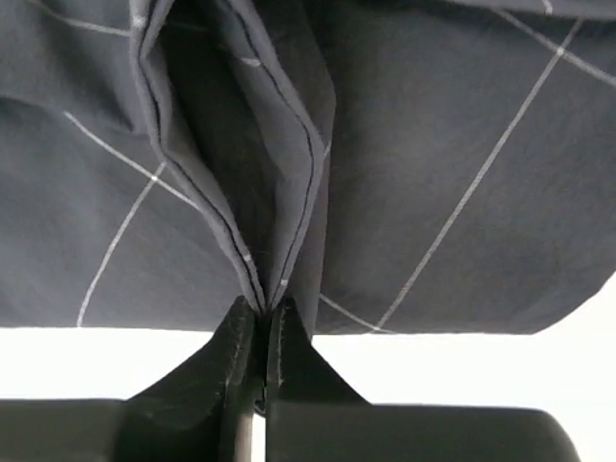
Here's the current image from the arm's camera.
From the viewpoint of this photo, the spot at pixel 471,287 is 16 cm away.
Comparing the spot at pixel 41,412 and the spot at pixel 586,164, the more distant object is the spot at pixel 586,164.
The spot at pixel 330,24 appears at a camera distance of 14 cm.
